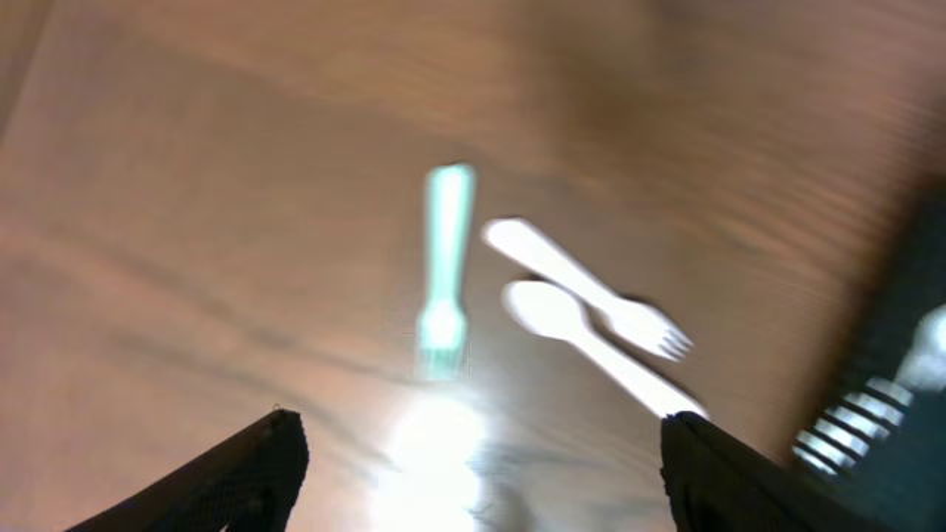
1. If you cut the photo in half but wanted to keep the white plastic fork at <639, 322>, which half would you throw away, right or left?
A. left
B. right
A
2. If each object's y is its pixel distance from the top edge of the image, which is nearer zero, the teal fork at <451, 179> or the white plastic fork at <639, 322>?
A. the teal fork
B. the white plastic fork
A
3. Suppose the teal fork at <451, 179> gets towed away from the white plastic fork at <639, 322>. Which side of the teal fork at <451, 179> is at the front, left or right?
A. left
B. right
A
